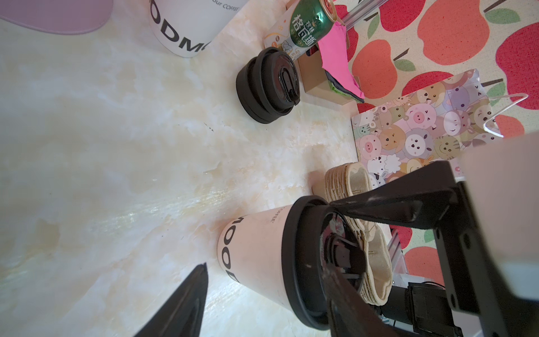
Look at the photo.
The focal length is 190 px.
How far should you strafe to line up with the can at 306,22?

Around 2.6 inches to the right.

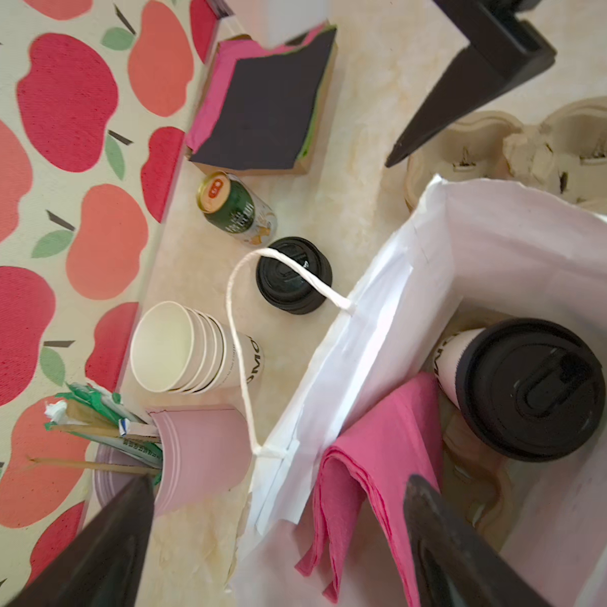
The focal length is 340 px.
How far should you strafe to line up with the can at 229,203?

Around 2.1 inches to the left.

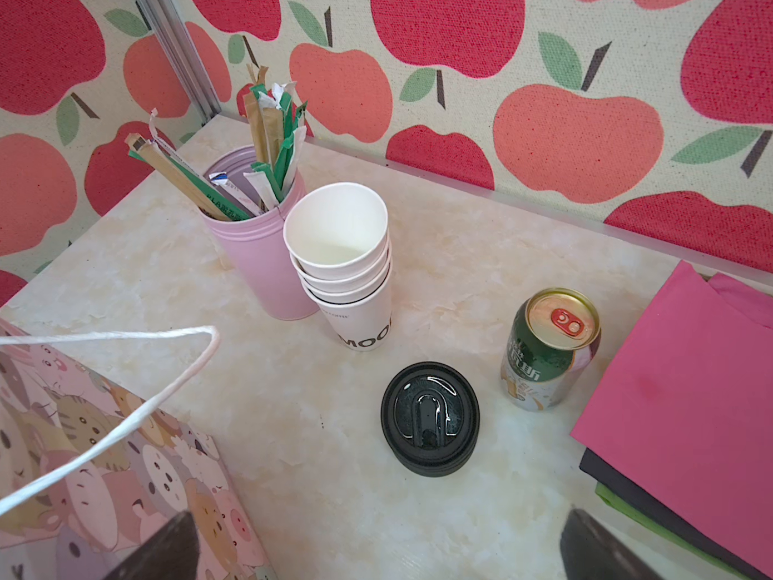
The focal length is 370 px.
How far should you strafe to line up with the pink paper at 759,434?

Around 11.6 inches to the right.

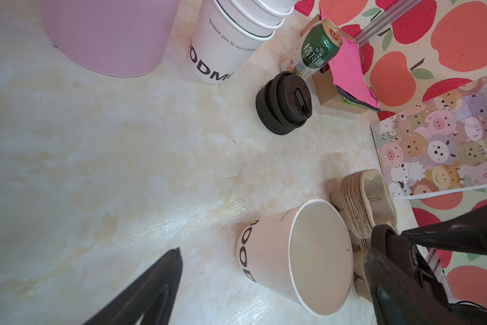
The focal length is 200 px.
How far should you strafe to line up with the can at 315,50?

Around 3.1 inches to the right.

